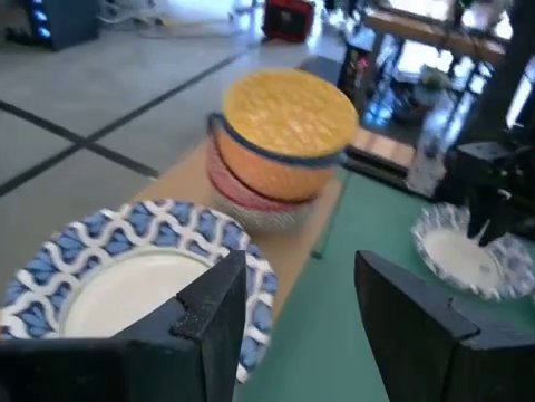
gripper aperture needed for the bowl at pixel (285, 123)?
11.5 centimeters
